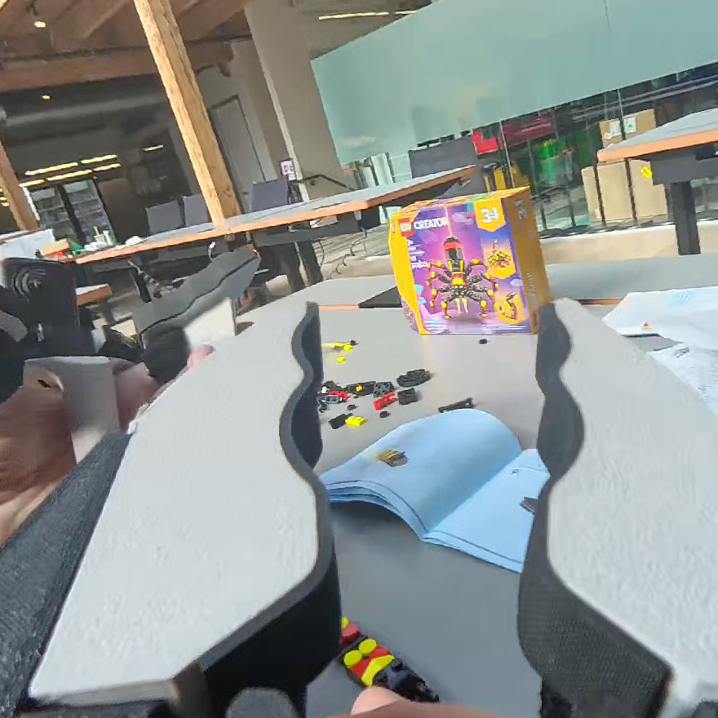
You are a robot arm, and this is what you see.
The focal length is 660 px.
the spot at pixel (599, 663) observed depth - 0.065 m
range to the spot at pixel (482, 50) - 4.626 m
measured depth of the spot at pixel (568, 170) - 4.537 m
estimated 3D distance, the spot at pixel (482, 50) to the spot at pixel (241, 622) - 5.159 m
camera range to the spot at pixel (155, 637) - 0.068 m
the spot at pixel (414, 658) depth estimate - 0.288 m
